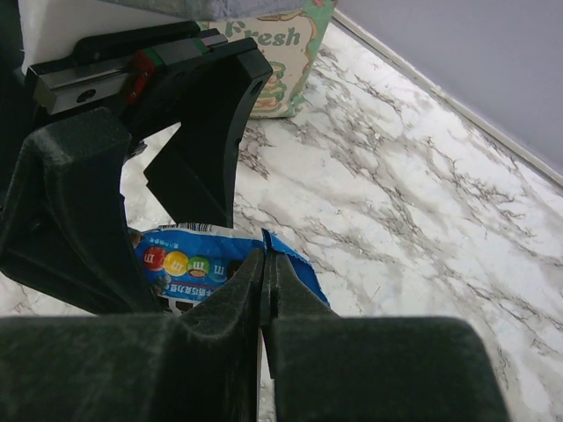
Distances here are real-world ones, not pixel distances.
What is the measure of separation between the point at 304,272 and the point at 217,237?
0.04 m

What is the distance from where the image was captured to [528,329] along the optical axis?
39.6cm

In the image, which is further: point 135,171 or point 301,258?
point 135,171

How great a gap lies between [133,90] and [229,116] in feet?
0.15

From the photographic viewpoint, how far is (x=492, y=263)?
43.3cm

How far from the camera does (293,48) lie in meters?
0.40

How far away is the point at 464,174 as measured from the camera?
500mm

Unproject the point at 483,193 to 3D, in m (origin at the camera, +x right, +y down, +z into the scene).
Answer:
(0.283, -0.026, 0.486)

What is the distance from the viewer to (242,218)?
42.9cm

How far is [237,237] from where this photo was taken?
160 mm

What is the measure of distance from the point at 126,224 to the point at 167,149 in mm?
64

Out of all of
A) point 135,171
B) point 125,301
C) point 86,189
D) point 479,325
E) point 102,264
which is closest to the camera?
point 86,189

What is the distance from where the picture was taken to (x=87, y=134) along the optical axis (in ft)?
0.27

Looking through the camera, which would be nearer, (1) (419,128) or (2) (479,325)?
(2) (479,325)

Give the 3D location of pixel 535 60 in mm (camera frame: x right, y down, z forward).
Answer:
(349, -211, 473)

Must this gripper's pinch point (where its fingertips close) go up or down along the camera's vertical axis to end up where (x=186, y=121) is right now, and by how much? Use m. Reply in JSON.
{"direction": "up", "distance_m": 0.061}

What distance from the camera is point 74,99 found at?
3.75 inches

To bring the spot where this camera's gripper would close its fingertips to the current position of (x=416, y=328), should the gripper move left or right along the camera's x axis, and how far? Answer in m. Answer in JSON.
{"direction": "right", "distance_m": 0.020}

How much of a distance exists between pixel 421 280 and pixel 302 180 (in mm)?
194

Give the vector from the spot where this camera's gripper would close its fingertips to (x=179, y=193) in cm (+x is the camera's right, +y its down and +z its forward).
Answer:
(-4.9, -2.8, 3.7)

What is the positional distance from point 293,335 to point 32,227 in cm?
13.0

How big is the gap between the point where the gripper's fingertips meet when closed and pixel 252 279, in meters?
0.04

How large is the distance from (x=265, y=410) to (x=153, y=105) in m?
0.11

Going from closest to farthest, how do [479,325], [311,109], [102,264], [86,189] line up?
[86,189] < [102,264] < [479,325] < [311,109]

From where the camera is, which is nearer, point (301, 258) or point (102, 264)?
point (102, 264)

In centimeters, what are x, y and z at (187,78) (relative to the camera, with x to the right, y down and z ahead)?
(-3.5, -4.9, 12.7)

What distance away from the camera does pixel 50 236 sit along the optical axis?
0.13 meters
